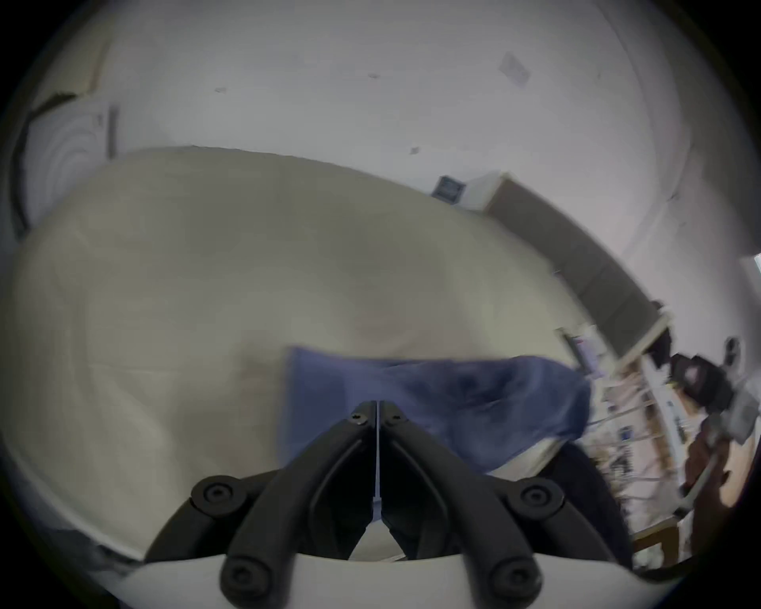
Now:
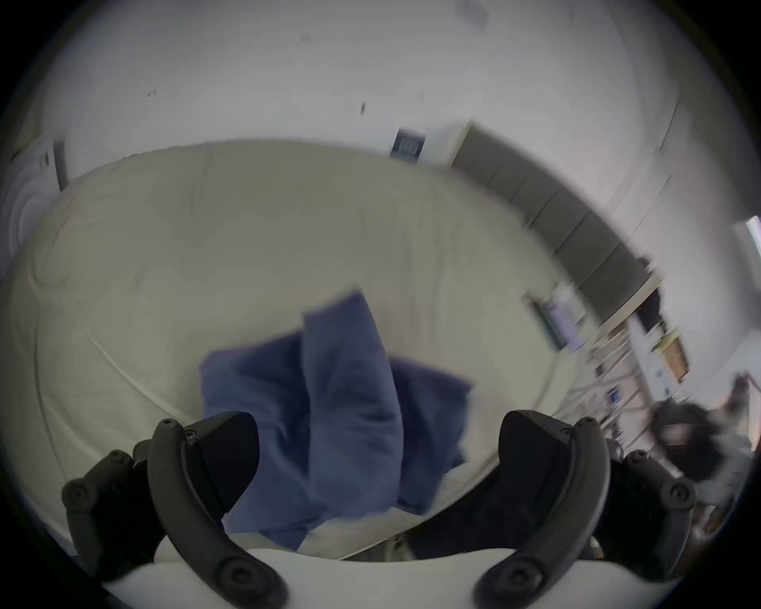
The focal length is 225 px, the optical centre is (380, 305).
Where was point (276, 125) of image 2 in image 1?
[336, 158]
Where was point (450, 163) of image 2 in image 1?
[486, 211]
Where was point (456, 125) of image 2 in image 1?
[492, 177]
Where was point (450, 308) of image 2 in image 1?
[509, 337]
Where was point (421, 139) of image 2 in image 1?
[461, 186]
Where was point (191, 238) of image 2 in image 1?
[300, 250]
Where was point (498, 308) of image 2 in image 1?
[540, 340]
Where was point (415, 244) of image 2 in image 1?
[477, 284]
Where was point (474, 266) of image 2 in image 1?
[519, 305]
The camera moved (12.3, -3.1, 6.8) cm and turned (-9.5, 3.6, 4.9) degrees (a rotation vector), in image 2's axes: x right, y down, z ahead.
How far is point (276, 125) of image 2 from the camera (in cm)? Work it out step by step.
In image 1: (336, 158)
Lens distortion: too large to triangulate
Depth ≈ 70.2 cm
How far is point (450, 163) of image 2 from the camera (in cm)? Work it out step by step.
In image 1: (486, 211)
Lens distortion: too large to triangulate
Depth ≈ 113.4 cm
